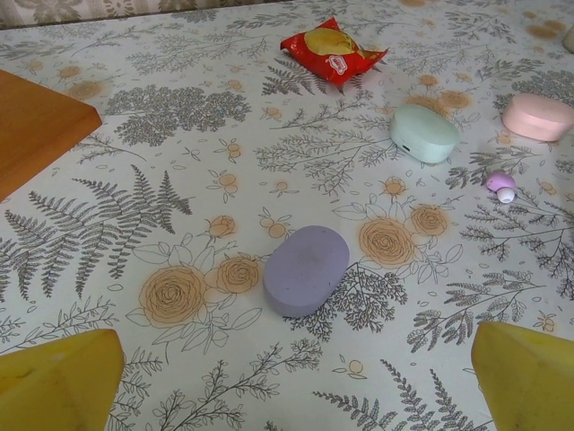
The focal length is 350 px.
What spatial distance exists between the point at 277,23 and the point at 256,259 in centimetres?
34.1

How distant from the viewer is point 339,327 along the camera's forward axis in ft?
0.69

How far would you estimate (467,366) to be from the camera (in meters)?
0.20

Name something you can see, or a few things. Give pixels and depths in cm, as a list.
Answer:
- mint case (423, 132): 28.8 cm
- pink case (538, 118): 31.3 cm
- lavender case (305, 270): 20.1 cm
- wooden board (36, 126): 27.7 cm
- snack packet (332, 49): 35.6 cm

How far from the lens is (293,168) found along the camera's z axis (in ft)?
0.94

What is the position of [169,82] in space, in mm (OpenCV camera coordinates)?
(-121, -135, 350)

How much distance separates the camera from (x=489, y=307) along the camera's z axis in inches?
8.79

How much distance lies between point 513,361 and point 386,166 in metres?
0.23

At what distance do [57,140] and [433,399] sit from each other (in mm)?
318

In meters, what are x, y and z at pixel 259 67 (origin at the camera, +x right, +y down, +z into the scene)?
(-0.033, -0.160, 0.376)

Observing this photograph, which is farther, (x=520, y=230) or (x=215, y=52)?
(x=215, y=52)

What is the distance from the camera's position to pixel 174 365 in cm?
19.1

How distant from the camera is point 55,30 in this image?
0.40m

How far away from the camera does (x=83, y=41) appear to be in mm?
387

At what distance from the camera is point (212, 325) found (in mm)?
206

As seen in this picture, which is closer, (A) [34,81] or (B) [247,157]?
(B) [247,157]

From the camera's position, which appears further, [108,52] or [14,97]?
[108,52]

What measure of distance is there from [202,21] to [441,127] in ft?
1.06
